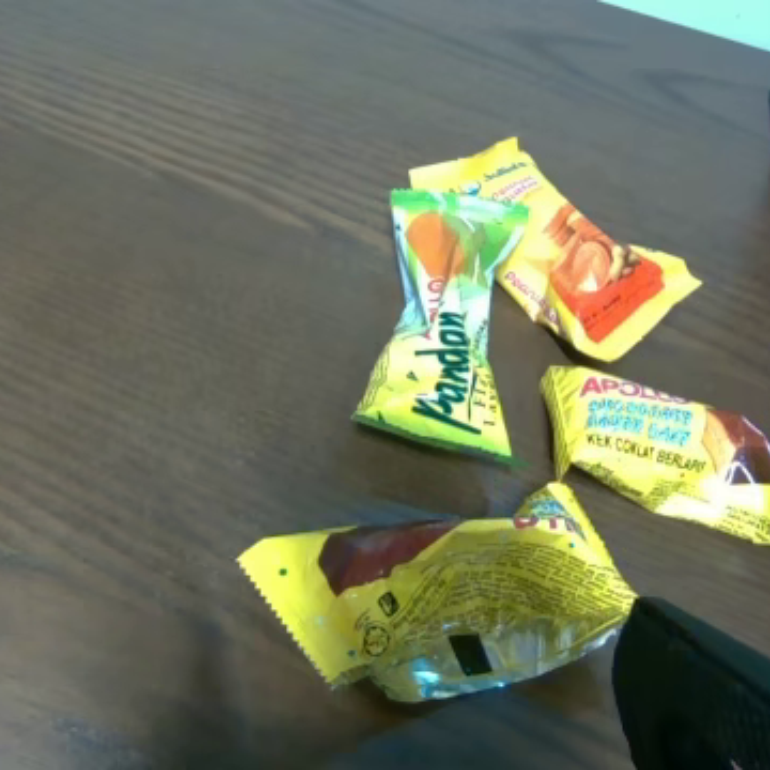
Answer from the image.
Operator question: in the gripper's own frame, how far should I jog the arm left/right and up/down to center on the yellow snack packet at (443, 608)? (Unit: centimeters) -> right 4.0, down 6.0
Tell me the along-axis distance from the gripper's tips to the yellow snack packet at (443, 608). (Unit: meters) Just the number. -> 0.067
